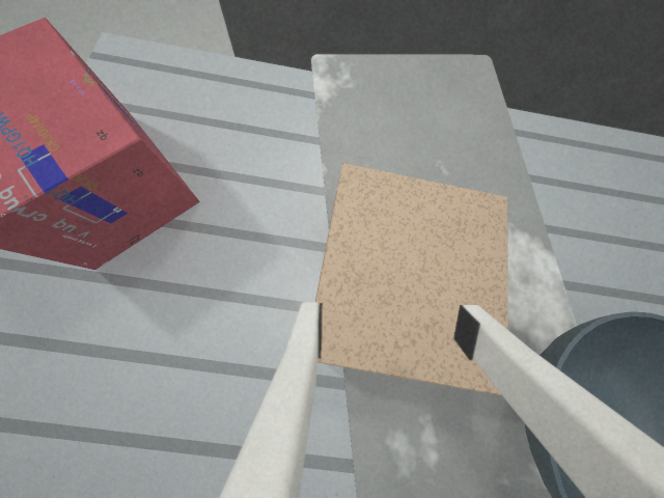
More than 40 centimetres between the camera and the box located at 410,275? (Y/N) N
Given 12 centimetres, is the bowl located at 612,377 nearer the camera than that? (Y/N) N
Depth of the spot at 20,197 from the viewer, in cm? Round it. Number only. 13
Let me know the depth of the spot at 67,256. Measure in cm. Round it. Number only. 17
